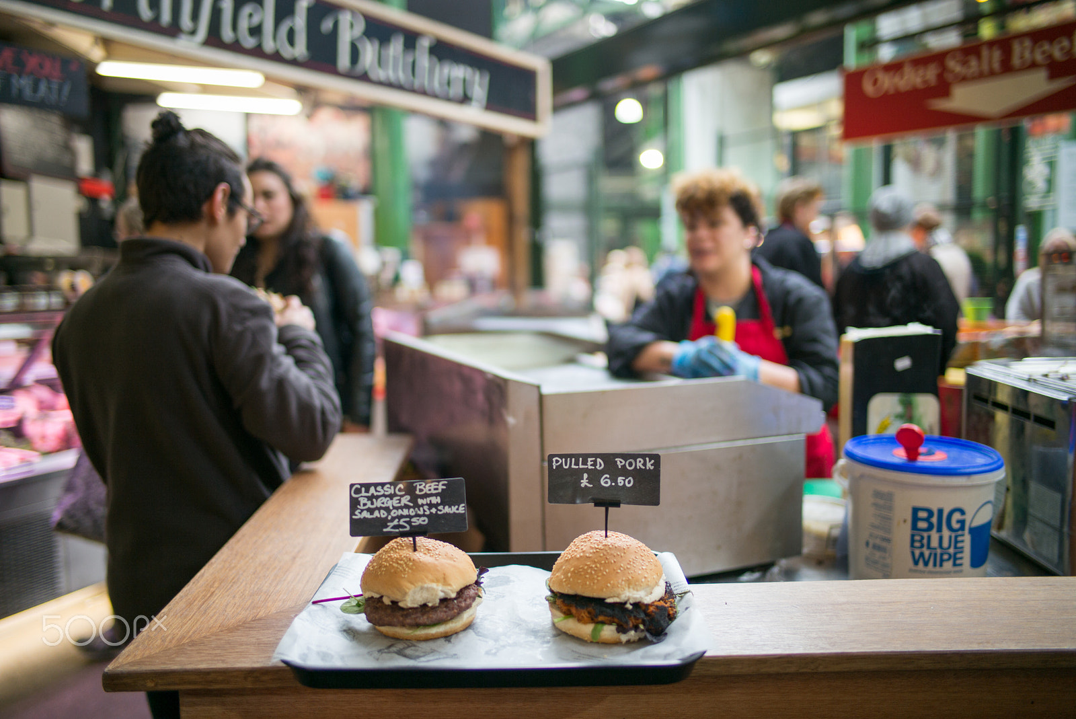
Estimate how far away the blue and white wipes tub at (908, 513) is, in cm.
123.7
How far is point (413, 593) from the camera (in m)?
0.96
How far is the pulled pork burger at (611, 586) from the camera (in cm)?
95.0
